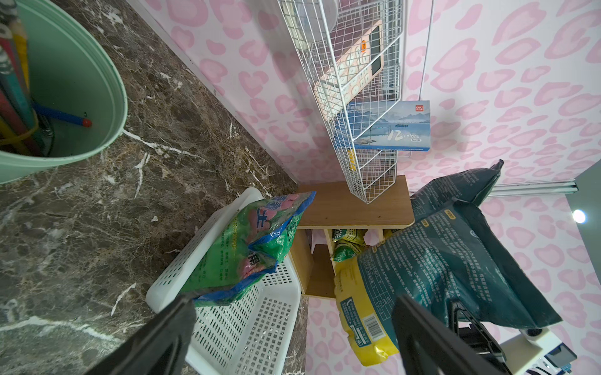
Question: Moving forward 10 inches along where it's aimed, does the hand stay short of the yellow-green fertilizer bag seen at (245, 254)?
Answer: No

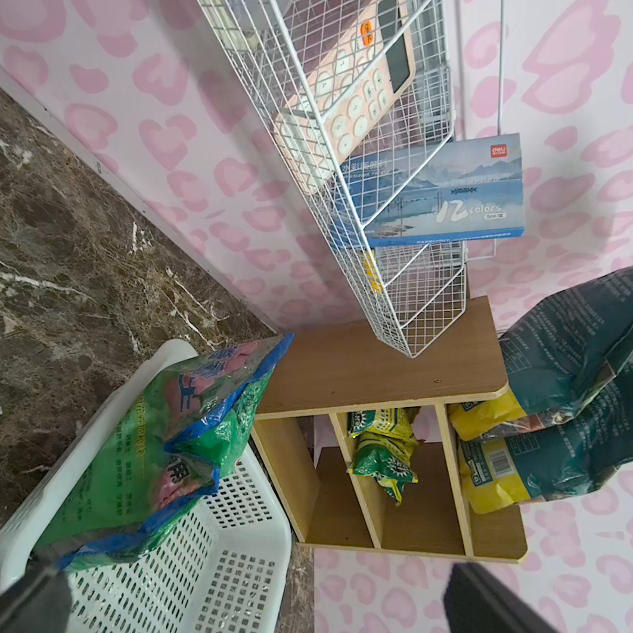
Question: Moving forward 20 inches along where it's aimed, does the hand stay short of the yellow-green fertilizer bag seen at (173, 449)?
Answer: No

